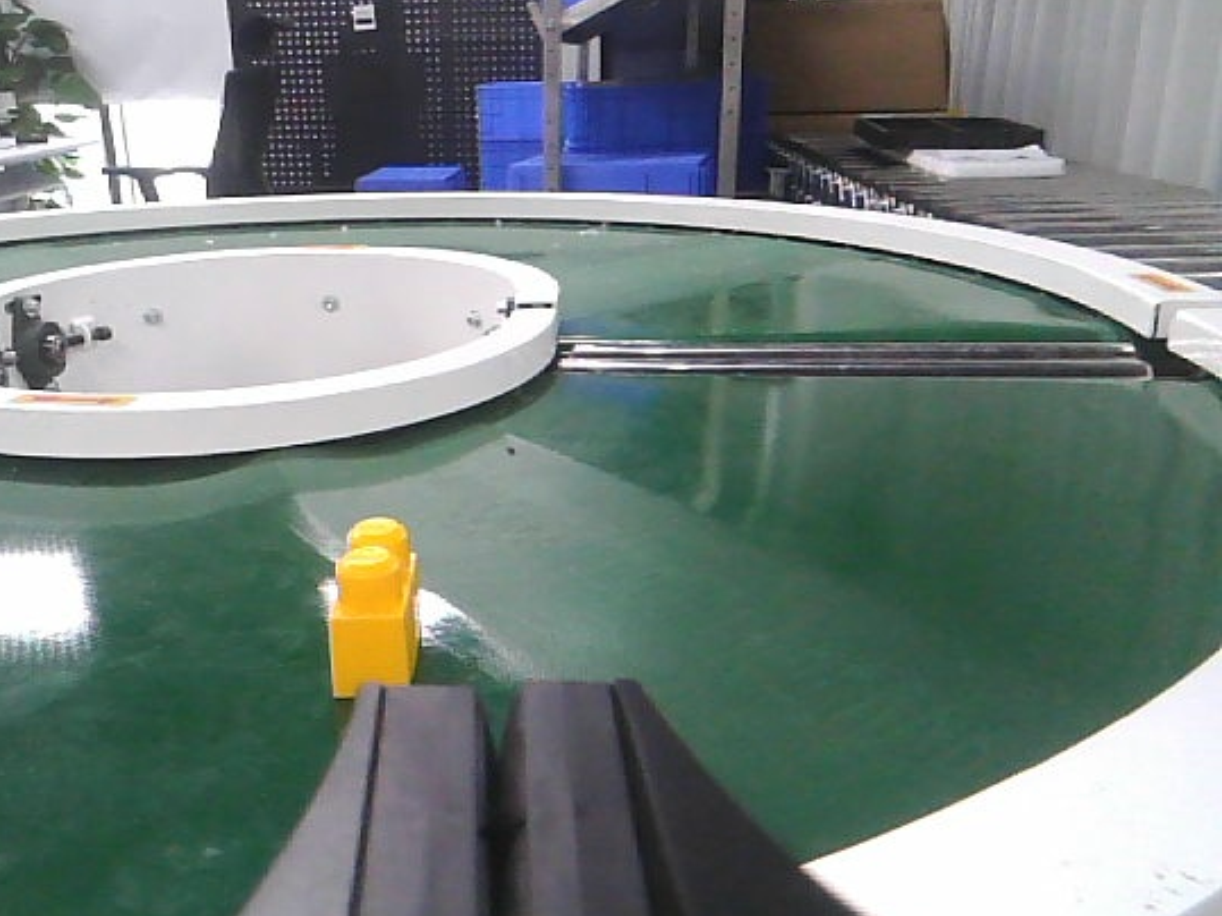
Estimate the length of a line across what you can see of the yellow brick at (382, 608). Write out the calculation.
True size ≈ 3.6 cm
Edges: (329, 608), (418, 608)
Size in the image = 418 - 329 = 89 px
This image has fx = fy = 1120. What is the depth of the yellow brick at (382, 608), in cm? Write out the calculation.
Depth = focal length · true size / size in the image = 1120 · 3.6 / 89 = 45.3 cm
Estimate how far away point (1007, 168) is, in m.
2.341
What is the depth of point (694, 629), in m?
0.505
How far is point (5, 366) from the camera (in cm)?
104.3
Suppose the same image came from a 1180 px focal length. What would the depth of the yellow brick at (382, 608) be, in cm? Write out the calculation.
Depth = focal length · true size / size in the image = 1180 · 3.6 / 89 = 47.7 cm
